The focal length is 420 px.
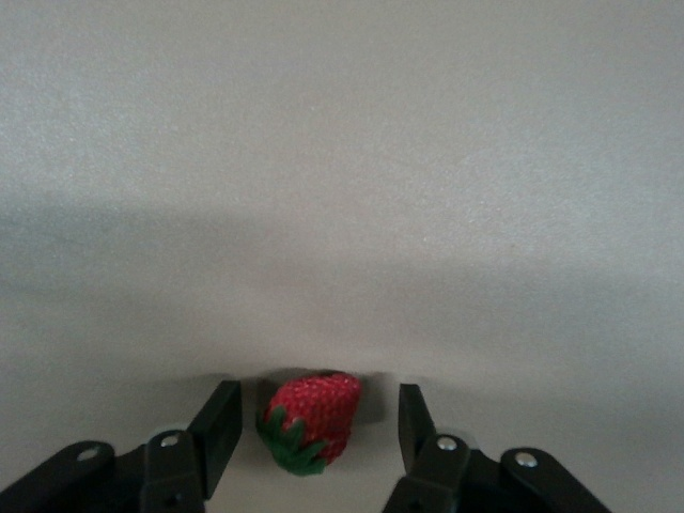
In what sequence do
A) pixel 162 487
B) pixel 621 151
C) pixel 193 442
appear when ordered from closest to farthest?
pixel 162 487
pixel 193 442
pixel 621 151

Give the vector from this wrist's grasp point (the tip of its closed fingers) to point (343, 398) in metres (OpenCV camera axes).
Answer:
(0.010, -0.014, -0.019)

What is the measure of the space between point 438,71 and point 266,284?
0.338ft

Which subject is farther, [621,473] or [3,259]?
[621,473]

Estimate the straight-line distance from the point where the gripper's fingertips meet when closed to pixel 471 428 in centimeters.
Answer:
6.3

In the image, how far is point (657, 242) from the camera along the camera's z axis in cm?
17.1

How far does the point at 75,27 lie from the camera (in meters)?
0.141

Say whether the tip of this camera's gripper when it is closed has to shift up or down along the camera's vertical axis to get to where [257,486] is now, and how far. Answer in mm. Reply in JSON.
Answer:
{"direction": "down", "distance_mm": 26}

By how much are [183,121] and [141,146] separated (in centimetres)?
1.7

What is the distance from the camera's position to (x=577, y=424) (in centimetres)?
17.4

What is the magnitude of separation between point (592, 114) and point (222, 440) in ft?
0.601

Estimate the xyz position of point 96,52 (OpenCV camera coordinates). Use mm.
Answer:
(-86, -72, 142)

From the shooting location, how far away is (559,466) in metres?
0.104

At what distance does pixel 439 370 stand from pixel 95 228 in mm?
140

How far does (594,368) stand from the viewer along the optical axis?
0.173m

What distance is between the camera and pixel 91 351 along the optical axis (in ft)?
0.494

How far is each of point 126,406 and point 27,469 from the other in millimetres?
42

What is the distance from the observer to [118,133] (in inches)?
5.71

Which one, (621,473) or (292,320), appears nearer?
(292,320)

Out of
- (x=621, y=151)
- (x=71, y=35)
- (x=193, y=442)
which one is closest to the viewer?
(x=193, y=442)

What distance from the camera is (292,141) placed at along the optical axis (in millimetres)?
152

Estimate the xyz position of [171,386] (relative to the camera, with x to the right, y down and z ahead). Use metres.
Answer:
(-0.065, 0.047, 0.155)

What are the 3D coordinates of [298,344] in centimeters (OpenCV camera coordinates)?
(-1.8, 3.2, 15.9)

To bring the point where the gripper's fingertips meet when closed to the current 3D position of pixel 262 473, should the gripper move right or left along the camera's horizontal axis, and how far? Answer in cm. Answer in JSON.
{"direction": "left", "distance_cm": 2.2}

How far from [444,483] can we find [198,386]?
0.329 ft

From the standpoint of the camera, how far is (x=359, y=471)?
0.543 ft

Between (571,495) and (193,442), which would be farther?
(193,442)
